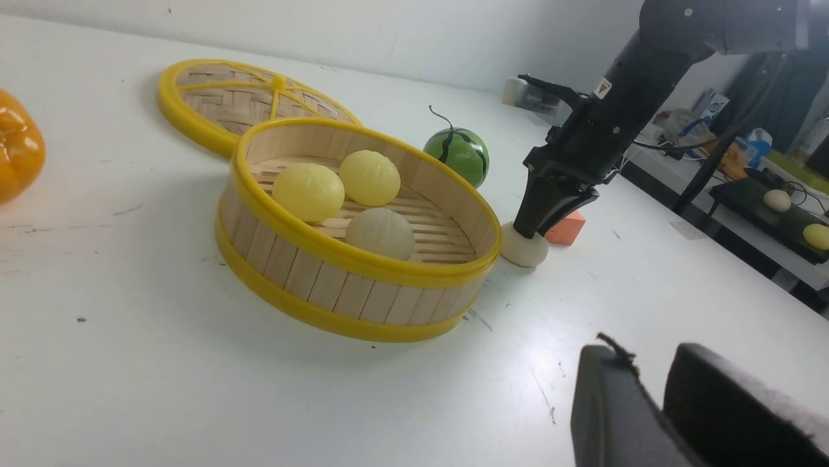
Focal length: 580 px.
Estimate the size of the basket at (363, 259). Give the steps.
Physical size ≈ 20.0 cm
Edges: (226, 185), (483, 279)
Size in the image = √((483 − 226)² + (279 − 185)²) = 274 px
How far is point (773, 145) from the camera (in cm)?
182.7
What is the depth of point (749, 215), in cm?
117.8
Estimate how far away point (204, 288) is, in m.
0.393
